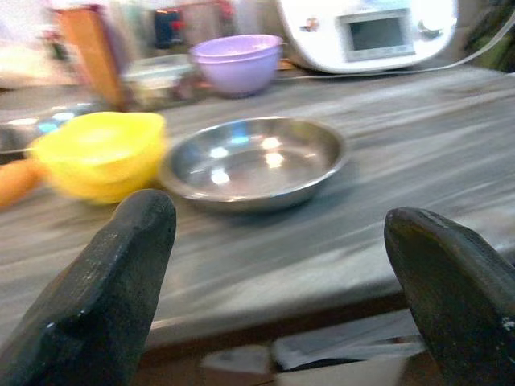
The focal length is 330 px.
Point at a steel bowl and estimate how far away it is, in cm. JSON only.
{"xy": [253, 161], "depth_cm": 31.7}
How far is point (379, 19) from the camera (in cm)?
53.8
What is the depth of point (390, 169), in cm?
29.1
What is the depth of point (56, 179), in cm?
26.0
